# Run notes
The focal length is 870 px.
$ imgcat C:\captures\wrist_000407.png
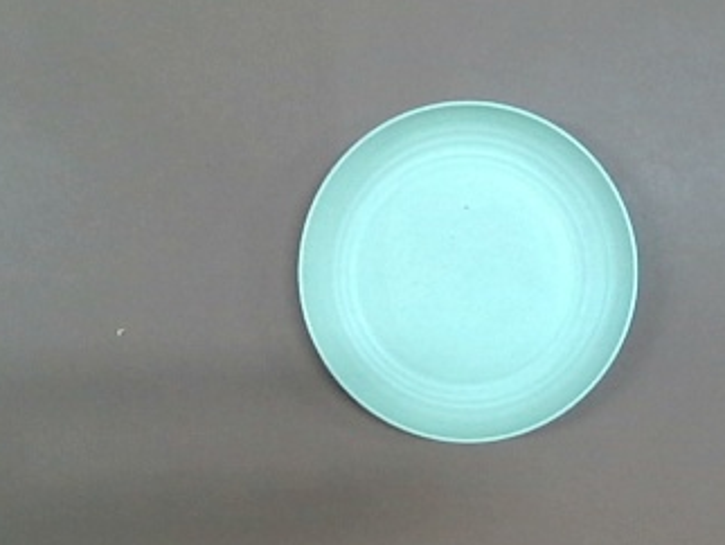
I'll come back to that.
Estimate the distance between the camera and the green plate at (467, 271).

It's roughly 59.6 cm from the lens.

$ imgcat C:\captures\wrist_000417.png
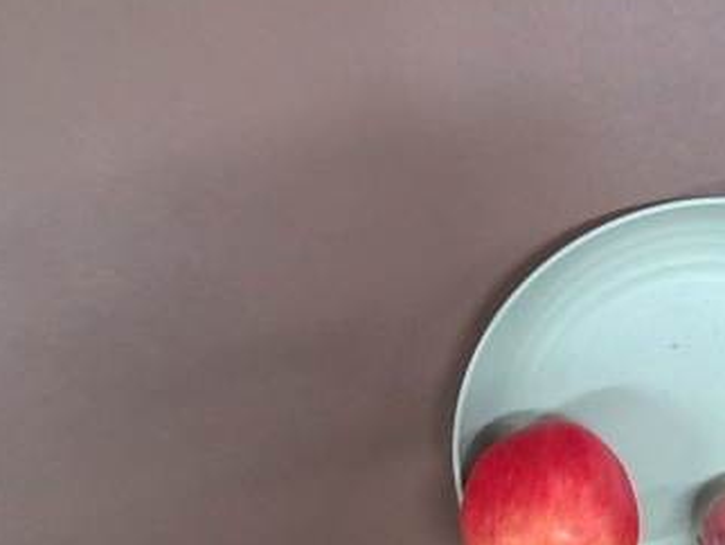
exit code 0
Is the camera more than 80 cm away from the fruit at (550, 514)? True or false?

false

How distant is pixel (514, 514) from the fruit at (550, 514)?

approx 1.5 cm

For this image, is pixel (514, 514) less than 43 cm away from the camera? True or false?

true

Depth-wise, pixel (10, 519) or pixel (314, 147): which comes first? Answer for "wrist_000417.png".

The nearer one is pixel (314, 147).

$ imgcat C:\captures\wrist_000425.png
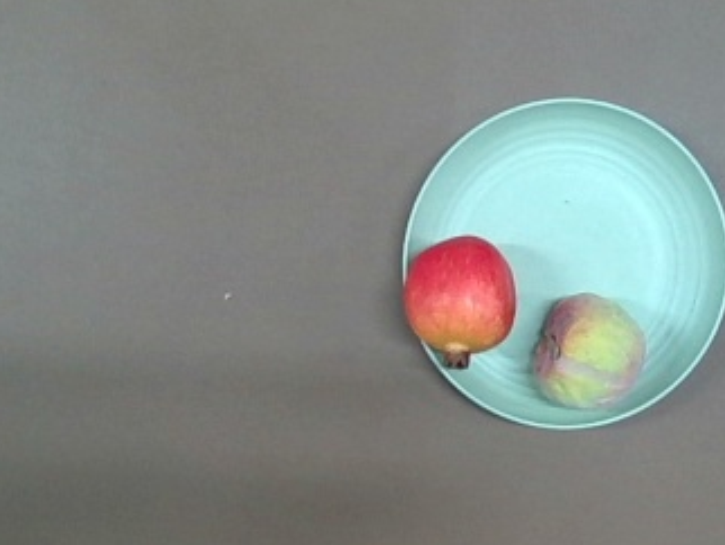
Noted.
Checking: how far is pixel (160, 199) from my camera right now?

Looks like 65.8 cm.

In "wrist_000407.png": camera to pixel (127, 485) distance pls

Approximately 63.0 cm.

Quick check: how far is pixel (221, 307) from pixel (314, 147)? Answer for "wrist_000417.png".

I'd say 8.5 cm.

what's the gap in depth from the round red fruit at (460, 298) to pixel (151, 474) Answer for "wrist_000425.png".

Just about 11.2 cm.

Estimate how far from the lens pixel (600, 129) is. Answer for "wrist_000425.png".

59.5 cm, roughly.

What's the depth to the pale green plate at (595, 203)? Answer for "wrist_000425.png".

I'd say 60.3 cm.

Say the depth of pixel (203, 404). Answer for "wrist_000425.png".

About 65.4 cm from the camera.

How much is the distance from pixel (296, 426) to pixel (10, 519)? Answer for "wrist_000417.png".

Approximately 16.1 cm.

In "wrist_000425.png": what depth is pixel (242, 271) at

Roughly 64.9 cm.

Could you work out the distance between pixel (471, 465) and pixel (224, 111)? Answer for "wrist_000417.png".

Roughly 18.8 cm in a straight line.

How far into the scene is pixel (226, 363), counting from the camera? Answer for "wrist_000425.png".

Approximately 65.1 cm.

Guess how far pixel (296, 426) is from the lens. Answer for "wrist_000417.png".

Roughly 41.7 cm from the viewpoint.

